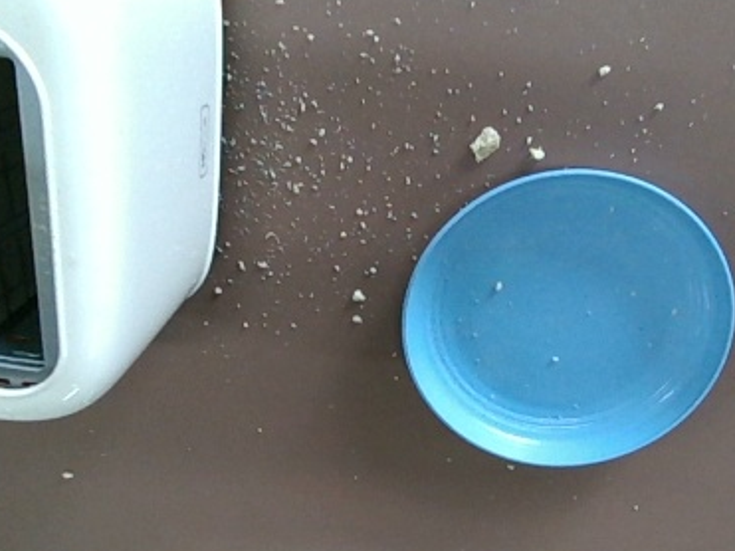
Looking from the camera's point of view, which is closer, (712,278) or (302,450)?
(712,278)

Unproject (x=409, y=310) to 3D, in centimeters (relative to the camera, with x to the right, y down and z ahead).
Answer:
(2.5, 2.1, 45.7)

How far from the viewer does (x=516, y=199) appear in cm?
43.2

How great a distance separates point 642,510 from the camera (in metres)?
0.53

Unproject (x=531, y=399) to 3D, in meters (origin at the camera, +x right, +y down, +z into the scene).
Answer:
(0.108, 0.081, 0.493)

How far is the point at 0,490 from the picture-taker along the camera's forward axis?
0.57 metres

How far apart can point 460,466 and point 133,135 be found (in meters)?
0.32

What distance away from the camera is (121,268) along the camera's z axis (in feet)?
1.09

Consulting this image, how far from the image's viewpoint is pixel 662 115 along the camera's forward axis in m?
0.42

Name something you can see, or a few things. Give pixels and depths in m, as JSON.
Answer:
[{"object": "toaster", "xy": [84, 147], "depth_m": 0.298}, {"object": "bare blue plate", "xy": [573, 318], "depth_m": 0.468}]

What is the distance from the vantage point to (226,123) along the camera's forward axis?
0.45 meters

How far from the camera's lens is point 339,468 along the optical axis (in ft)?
1.76

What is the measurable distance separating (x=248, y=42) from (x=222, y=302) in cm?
15.8

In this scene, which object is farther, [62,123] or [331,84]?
[331,84]

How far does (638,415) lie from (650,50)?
22.2 cm

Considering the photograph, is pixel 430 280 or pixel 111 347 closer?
pixel 111 347

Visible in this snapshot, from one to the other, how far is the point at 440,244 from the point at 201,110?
0.482ft

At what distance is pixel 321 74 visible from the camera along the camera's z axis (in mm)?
433
